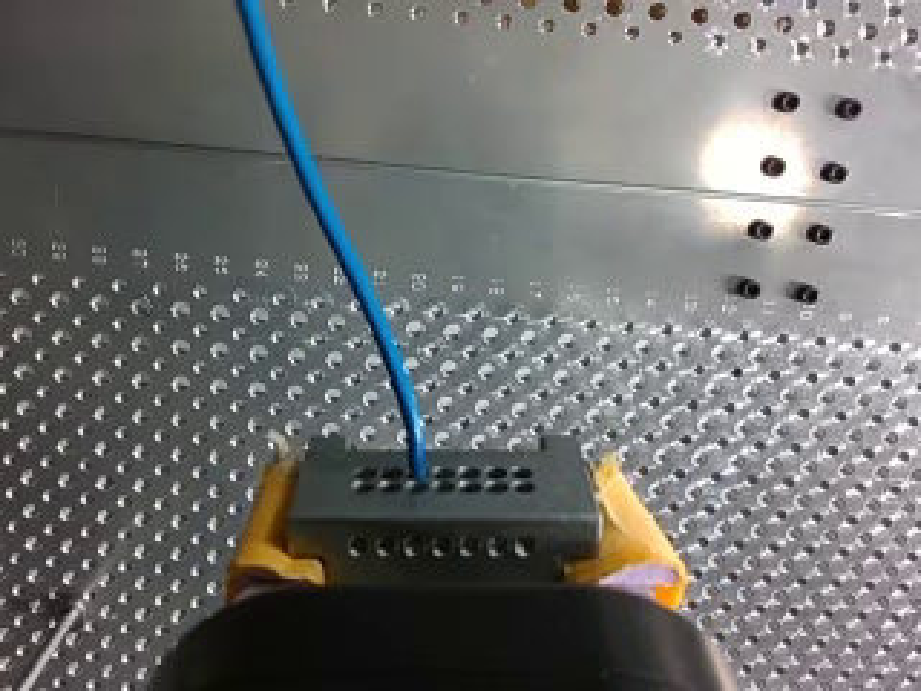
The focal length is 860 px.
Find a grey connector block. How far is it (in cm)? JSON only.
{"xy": [482, 525], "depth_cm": 11.8}
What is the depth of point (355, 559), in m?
0.120
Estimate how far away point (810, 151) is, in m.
0.422
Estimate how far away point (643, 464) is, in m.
0.472
